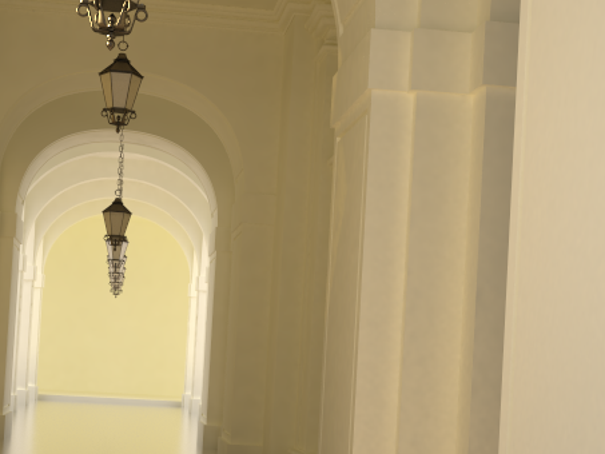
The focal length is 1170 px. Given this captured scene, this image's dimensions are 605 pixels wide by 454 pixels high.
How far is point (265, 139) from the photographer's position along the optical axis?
16.9 m

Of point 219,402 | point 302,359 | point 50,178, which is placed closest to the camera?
point 302,359

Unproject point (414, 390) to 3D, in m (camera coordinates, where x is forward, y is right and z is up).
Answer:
(8.08, 0.78, -1.14)

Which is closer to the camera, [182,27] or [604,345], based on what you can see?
[604,345]

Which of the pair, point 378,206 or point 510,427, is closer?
point 510,427

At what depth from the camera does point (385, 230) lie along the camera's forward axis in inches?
326

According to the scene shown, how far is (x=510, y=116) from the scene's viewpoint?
8079 mm

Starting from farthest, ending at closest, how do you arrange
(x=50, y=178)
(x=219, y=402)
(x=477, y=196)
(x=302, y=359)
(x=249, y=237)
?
(x=50, y=178), (x=219, y=402), (x=249, y=237), (x=302, y=359), (x=477, y=196)

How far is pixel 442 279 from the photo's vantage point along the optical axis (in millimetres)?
8192

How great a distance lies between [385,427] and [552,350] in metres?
3.72

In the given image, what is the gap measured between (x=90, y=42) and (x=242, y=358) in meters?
4.95

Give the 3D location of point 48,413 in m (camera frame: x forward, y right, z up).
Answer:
(29.15, -6.43, -4.71)

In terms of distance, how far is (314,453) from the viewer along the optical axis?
48.3 ft

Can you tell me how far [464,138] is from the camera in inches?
328

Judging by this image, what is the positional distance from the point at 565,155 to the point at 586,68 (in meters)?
0.34

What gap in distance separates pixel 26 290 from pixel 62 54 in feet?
57.8

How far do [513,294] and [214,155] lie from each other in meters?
16.5

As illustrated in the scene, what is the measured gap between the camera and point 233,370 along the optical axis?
16671 millimetres

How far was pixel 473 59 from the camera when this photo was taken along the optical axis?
8.28m

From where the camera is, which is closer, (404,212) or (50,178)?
(404,212)

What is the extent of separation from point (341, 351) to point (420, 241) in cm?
113

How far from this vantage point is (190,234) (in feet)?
112

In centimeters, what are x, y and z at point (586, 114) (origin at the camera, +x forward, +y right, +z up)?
(441, 105, 41)
